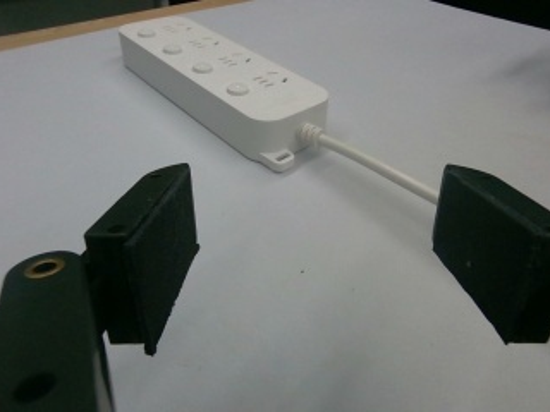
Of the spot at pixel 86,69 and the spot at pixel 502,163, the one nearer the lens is the spot at pixel 502,163.
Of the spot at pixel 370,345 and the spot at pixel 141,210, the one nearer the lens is the spot at pixel 141,210.
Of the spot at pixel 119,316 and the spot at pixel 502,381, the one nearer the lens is the spot at pixel 119,316.
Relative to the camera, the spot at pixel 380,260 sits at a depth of 18.7 cm.
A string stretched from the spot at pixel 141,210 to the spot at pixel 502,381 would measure 14.9 cm.
